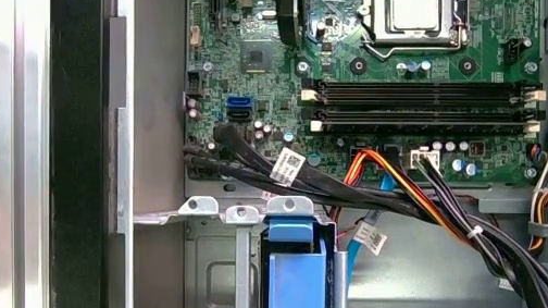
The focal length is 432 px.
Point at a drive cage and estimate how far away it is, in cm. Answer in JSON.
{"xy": [243, 305], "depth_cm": 16.3}
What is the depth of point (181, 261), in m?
0.304
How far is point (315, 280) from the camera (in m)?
0.160
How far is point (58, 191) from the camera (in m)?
0.145
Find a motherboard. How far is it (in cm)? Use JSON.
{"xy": [375, 43], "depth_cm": 29.4}
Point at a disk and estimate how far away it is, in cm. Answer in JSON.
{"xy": [297, 285], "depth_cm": 16.0}
